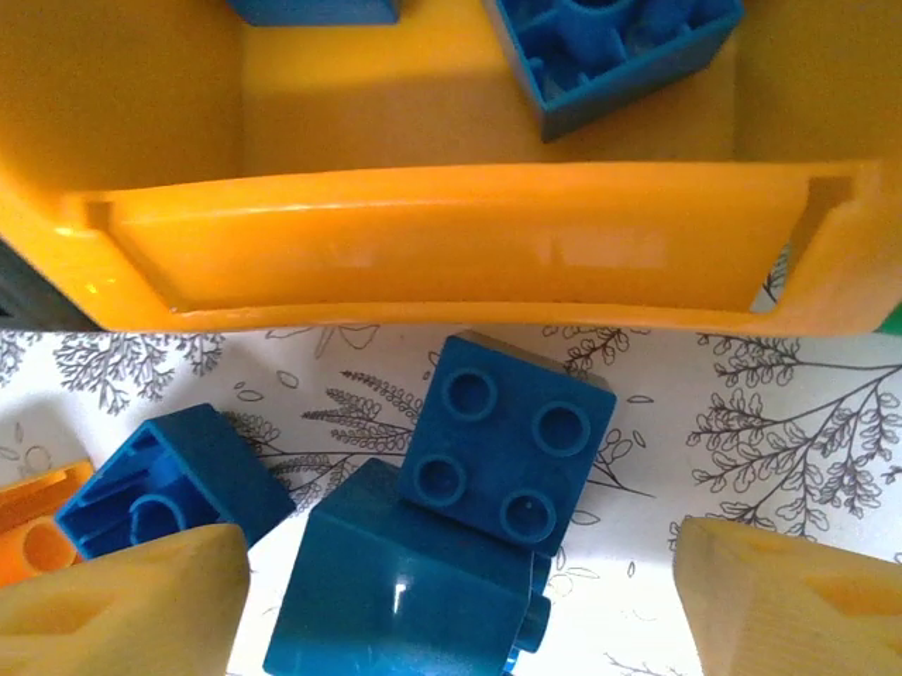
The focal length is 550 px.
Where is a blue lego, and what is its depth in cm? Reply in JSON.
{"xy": [509, 433], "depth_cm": 9.6}
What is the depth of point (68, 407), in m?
0.135
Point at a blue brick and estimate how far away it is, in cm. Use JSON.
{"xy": [399, 592], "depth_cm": 8.9}
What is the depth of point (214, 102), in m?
0.104
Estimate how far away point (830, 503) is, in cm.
10.6
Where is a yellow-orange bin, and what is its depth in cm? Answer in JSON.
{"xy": [236, 133], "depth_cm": 11.1}
